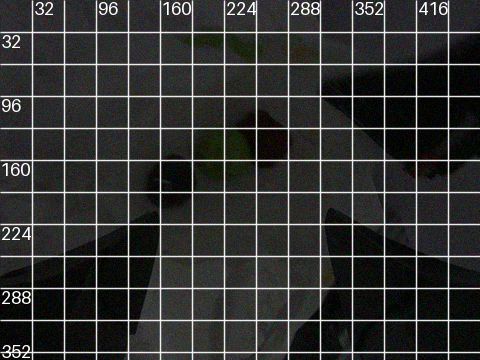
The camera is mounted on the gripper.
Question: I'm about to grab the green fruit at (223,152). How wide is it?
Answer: About 7.1 centimetres across.

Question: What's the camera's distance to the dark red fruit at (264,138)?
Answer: It's about 40.2 centimetres away.

